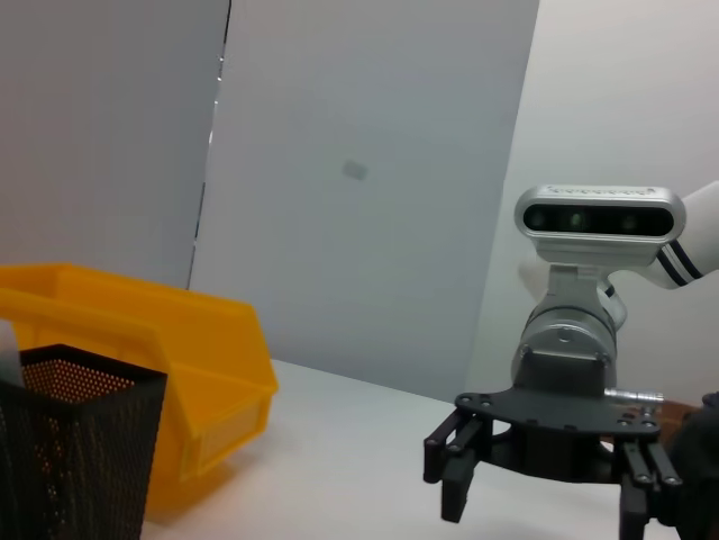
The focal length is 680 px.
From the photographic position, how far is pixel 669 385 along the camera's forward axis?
2.997 m

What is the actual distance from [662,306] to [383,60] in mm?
2464

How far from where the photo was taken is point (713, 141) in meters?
2.671

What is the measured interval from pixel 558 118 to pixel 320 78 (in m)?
2.010

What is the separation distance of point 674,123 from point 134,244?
96.89 inches

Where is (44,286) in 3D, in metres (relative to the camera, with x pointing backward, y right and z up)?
(-0.570, -0.254, -0.011)

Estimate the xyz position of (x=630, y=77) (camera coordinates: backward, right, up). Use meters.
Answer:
(-2.659, 1.072, 0.755)

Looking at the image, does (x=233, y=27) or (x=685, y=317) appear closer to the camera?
(x=233, y=27)

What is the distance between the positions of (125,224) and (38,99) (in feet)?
0.616

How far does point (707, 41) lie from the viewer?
8.615 feet

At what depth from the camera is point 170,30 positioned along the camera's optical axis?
791 millimetres

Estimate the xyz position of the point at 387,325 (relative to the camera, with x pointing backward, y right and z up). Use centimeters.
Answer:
(-93.7, 4.8, -7.2)

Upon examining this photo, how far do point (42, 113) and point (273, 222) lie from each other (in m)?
0.362

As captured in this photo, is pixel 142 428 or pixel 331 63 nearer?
pixel 142 428

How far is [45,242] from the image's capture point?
65.6 cm

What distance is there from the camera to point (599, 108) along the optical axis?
8.807ft

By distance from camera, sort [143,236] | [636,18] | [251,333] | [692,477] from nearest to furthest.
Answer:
[251,333] < [143,236] < [692,477] < [636,18]

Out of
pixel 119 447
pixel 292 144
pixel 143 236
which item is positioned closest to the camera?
pixel 119 447

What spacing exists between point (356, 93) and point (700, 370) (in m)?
2.634

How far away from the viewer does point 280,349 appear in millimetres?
946

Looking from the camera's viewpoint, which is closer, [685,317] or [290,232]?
[290,232]

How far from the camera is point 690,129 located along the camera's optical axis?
267.1 centimetres

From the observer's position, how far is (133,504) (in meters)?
0.358
